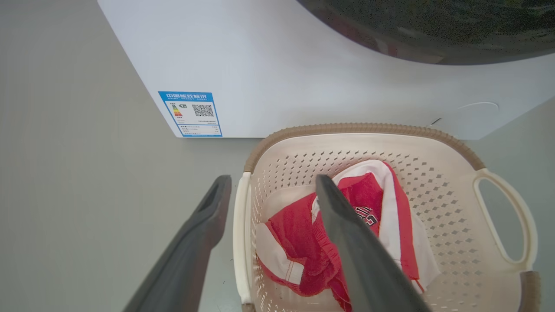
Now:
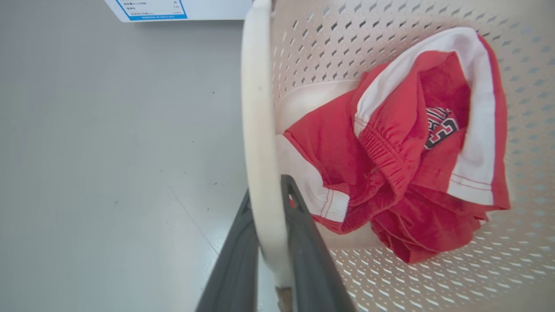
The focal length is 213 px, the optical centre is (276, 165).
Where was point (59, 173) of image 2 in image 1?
[116, 249]
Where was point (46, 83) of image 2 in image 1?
[118, 182]
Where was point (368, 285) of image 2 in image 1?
out of view
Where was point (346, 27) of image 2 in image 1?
[320, 156]
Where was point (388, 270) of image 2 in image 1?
out of view
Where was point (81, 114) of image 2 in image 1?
[140, 204]
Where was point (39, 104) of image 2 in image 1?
[111, 196]
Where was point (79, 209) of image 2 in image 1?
[127, 279]
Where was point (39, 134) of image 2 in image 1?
[107, 218]
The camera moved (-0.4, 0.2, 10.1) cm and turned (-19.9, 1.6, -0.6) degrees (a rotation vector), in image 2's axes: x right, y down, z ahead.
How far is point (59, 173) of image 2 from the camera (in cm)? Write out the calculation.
In image 1: (116, 249)
Lens distortion: too large to triangulate
Estimated depth ≈ 23.5 cm
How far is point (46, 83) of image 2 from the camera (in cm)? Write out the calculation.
In image 1: (118, 182)
Lens distortion: too large to triangulate
Estimated depth ≈ 24.3 cm
